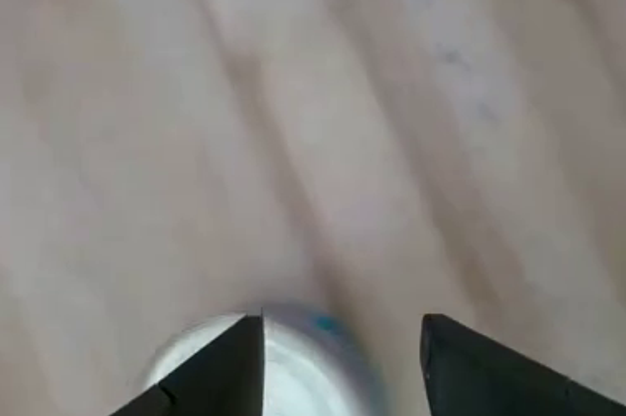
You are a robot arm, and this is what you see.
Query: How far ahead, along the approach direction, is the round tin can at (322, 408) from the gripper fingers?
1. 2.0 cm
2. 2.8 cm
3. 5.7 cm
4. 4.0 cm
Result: 3. 5.7 cm
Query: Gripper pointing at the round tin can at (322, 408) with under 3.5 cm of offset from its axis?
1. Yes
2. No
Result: 2. No
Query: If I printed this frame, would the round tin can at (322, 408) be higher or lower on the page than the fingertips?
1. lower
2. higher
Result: 1. lower
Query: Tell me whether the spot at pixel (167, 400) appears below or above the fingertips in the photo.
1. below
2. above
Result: 1. below
